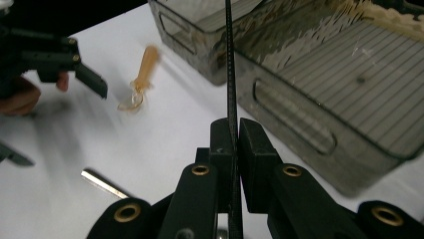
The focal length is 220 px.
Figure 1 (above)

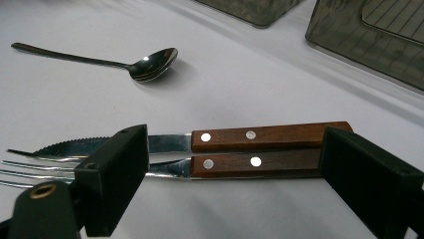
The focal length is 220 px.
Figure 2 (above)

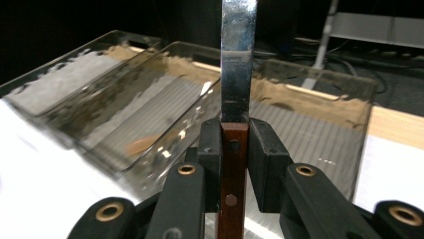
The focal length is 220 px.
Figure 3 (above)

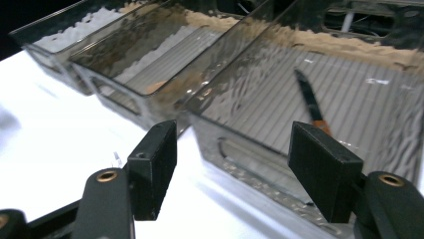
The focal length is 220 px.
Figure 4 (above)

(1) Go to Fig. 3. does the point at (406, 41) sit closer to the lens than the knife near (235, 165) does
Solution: no
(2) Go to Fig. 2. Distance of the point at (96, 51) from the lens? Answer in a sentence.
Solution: The depth of the point at (96, 51) is 8.2 in.
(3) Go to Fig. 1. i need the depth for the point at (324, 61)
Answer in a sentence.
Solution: The estimated depth of the point at (324, 61) from the camera is 10.9 in.
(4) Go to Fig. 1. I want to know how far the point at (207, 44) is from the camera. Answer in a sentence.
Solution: Relative to the camera, the point at (207, 44) sits at a depth of 8.9 in.
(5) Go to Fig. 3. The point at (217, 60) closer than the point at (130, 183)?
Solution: no
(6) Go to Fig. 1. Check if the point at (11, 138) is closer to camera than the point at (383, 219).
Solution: no
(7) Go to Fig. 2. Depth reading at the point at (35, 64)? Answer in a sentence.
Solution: The point at (35, 64) is at a depth of 8.0 in.
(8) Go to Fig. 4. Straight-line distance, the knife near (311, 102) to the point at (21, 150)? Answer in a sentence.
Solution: The real-world distance between the knife near (311, 102) and the point at (21, 150) is approximately 14.6 in.
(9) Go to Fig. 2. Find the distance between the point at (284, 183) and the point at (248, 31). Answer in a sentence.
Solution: Between the point at (284, 183) and the point at (248, 31), the distance is 6.0 in.
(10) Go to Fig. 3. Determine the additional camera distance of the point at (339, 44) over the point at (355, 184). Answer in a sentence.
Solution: The front-to-back separation from the point at (355, 184) back to the point at (339, 44) is 60.5 in.
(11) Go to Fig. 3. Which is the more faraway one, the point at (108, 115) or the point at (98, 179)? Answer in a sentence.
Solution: Of the two, the point at (108, 115) and the point at (98, 179), the farther is the point at (108, 115).
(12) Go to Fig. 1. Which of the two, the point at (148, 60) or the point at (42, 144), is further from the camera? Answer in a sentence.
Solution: Between the point at (148, 60) and the point at (42, 144), the more distant from the lens is the point at (148, 60).
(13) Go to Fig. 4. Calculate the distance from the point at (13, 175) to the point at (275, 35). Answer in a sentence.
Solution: Measured in 3D, the distance from the point at (13, 175) to the point at (275, 35) is 14.1 in.
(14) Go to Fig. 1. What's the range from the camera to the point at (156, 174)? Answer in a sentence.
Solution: The photo places the point at (156, 174) at a depth of 8.4 in.
